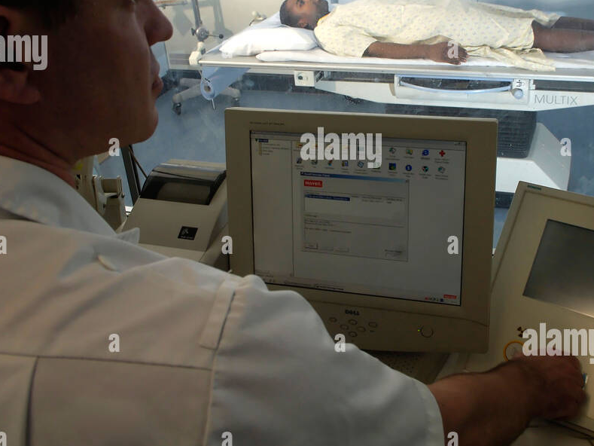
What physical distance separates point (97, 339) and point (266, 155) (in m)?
0.56

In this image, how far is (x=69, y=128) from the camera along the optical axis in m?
0.66

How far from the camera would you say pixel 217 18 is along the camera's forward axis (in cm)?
274

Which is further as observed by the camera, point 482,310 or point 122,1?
point 482,310

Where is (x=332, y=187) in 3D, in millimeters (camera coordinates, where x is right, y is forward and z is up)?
(57, 1015, 56)

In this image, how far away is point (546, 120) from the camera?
8.41ft

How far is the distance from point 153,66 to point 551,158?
2.05 m

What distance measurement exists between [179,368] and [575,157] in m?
2.39

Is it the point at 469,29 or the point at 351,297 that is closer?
the point at 351,297

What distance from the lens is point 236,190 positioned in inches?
42.3

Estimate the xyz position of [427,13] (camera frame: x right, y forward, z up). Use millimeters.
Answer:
(542, 2591, 871)

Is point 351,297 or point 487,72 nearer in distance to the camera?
point 351,297

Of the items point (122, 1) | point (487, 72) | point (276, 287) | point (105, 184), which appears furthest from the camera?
point (487, 72)

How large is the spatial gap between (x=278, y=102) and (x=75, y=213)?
2184 millimetres

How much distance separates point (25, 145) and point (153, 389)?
0.28 meters

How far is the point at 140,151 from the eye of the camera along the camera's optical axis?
2.72m

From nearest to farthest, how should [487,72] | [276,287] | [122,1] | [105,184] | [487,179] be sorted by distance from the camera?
1. [122,1]
2. [487,179]
3. [276,287]
4. [105,184]
5. [487,72]

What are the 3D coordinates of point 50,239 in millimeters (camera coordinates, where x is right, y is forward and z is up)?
(-216, 580, -14)

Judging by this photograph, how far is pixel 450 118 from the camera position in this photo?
920mm

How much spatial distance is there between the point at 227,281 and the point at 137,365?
0.34ft

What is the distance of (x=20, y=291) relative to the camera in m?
0.55

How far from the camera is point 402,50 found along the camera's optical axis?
8.54 ft

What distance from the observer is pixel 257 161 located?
3.47 feet
